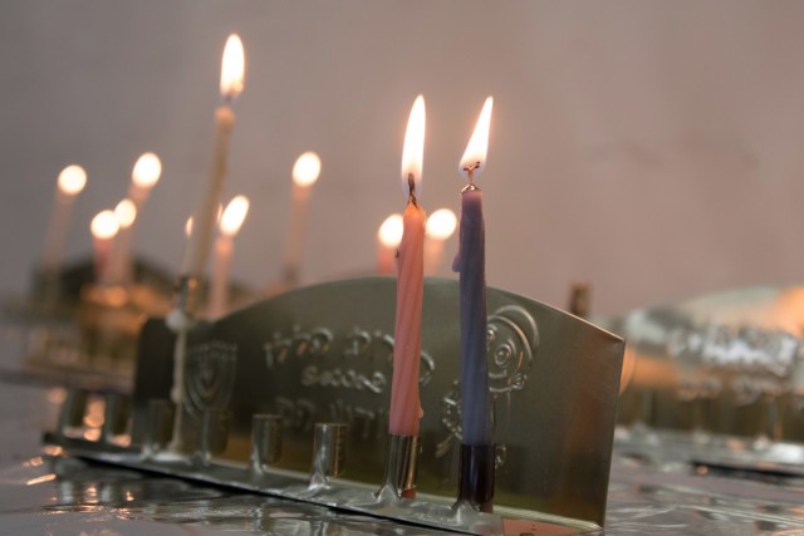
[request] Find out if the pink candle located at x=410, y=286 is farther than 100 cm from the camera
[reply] no
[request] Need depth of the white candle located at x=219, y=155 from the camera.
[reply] 64.7 cm
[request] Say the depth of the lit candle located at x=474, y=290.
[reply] 49.6 cm
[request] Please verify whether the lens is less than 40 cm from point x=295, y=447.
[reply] no
